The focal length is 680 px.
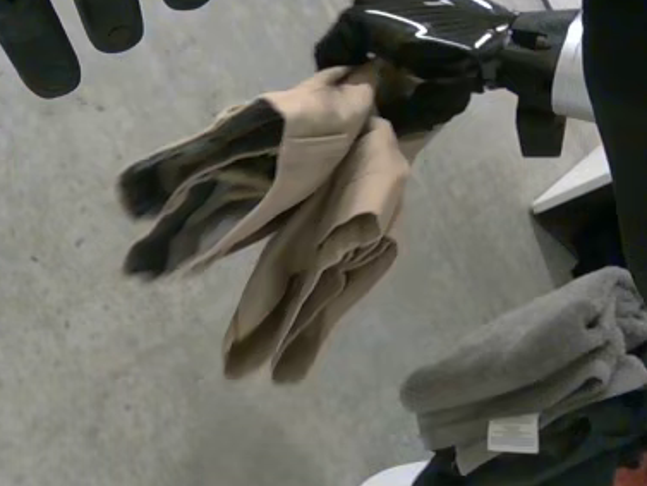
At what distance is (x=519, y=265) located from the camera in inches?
61.91

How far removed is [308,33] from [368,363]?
619 millimetres

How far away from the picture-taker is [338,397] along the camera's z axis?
956 millimetres

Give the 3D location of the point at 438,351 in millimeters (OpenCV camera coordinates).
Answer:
(202, 190, 1185)

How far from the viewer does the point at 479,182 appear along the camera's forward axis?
157.0cm

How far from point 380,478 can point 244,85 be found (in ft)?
2.02

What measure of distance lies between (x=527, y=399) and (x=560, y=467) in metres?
0.06

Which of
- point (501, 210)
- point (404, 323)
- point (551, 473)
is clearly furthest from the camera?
point (501, 210)

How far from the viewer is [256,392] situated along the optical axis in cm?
84.8

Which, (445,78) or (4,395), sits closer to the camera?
(445,78)

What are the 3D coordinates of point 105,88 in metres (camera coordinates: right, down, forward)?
(-0.273, -0.194, 0.841)

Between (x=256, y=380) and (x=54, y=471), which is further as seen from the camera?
(x=256, y=380)

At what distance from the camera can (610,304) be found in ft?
1.88

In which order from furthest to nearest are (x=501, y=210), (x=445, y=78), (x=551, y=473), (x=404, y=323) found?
(x=501, y=210), (x=404, y=323), (x=551, y=473), (x=445, y=78)

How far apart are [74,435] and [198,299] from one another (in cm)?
23.0

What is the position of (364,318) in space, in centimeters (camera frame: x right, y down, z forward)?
(6.5, 11.9, 106.5)

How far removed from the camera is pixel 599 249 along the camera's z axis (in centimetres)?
190.5

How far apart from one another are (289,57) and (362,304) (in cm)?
44.9

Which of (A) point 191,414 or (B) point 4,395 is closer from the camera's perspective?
(B) point 4,395

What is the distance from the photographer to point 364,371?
1.02 m

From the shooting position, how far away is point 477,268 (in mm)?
1411

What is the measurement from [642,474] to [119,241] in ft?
1.90

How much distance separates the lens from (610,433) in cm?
53.2
